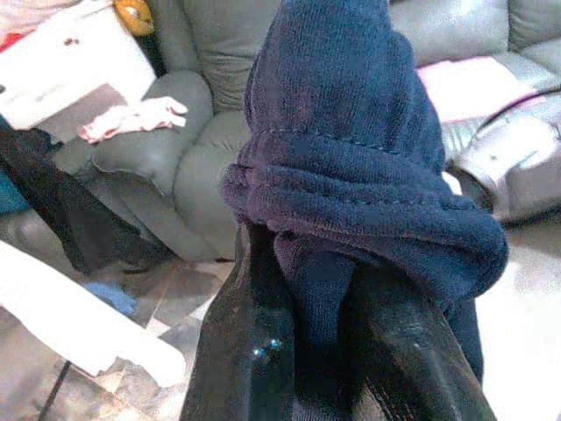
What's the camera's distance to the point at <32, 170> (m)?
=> 0.816m.
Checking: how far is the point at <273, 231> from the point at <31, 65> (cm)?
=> 119.5cm.
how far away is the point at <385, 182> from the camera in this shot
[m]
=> 0.065m.
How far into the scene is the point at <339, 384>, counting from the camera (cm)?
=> 6.4cm.
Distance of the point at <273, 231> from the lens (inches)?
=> 2.8in.
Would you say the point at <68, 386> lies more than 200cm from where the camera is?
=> No.
